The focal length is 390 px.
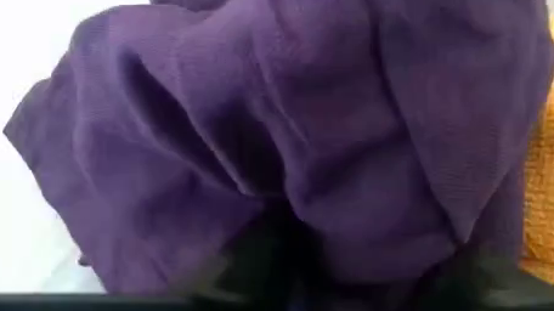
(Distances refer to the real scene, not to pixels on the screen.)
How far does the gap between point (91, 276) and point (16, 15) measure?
11.6cm

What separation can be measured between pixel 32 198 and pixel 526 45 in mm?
157

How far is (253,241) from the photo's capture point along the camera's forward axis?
77 millimetres

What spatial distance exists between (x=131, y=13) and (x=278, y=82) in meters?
0.049

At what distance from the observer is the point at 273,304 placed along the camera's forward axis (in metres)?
0.070

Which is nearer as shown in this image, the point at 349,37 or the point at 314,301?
the point at 349,37

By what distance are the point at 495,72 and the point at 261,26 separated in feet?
0.134

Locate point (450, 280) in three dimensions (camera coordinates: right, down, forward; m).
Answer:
(0.030, 0.021, 0.065)

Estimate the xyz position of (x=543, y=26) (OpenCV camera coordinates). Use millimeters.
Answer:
(51, -25, 71)

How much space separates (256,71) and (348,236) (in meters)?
0.035

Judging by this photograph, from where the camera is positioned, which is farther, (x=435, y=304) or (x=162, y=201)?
(x=162, y=201)

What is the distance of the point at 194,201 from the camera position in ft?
0.316

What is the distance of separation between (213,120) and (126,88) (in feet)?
0.076

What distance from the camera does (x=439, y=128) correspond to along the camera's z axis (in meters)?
0.066

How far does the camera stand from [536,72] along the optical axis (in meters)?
0.071

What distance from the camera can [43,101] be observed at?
0.121m

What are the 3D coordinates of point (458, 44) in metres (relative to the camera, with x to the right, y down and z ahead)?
(0.030, -0.018, 0.062)

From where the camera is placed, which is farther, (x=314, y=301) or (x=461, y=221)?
(x=314, y=301)

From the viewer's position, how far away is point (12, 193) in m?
0.146

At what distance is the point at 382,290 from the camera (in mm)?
83

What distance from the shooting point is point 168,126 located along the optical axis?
0.279 feet
